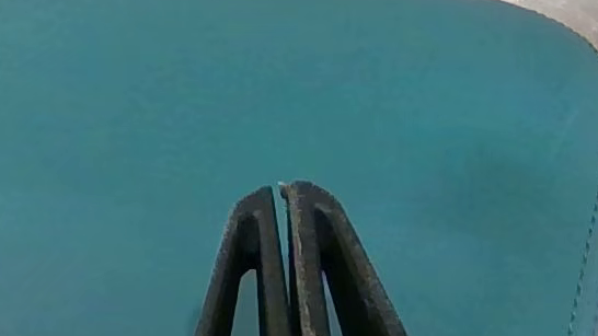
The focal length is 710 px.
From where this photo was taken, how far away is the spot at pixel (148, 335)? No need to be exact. 19 cm.
